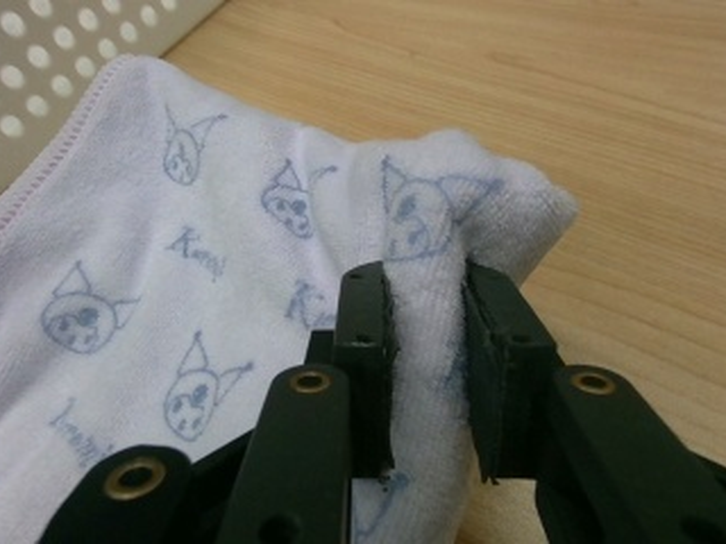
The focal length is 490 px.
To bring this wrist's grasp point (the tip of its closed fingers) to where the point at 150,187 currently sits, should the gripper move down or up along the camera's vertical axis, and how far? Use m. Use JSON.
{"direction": "up", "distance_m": 0.034}

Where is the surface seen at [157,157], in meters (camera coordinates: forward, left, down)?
(0.164, 0.067, -0.038)

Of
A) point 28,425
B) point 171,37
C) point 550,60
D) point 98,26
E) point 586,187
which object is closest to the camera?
point 28,425

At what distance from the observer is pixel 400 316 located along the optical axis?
0.088 metres

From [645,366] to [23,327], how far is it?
0.563 feet

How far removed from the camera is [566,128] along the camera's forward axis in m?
0.192

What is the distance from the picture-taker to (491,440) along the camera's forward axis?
75 mm

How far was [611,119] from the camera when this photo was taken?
0.622 ft

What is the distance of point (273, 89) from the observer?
0.240m

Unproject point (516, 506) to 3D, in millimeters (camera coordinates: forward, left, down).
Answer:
(124, -39, 60)

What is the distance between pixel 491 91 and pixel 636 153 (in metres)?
0.065

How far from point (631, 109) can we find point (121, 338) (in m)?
0.197

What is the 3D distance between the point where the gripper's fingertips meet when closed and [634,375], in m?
0.072

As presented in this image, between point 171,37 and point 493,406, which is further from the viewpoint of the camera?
point 171,37

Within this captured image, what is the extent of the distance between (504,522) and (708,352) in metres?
0.075

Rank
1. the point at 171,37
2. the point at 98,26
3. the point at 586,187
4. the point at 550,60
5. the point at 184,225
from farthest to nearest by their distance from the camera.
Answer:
the point at 171,37 → the point at 98,26 → the point at 550,60 → the point at 586,187 → the point at 184,225

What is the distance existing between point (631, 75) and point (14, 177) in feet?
0.921

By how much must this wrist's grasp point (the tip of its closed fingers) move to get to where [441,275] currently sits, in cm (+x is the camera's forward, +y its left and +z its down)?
(-2.5, -0.2, -0.6)

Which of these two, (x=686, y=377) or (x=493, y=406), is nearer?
(x=493, y=406)

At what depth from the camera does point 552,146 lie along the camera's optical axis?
18.8cm

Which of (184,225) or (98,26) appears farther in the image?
(98,26)

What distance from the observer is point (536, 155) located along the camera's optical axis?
0.613ft

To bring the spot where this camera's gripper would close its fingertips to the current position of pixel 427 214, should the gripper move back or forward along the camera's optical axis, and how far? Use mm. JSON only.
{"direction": "back", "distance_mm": 22}

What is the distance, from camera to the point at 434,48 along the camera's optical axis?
0.769 ft

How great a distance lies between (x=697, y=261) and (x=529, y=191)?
0.098 meters

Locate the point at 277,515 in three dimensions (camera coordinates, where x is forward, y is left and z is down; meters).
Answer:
(0.048, 0.008, 0.024)

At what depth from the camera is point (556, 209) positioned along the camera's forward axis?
0.090 metres
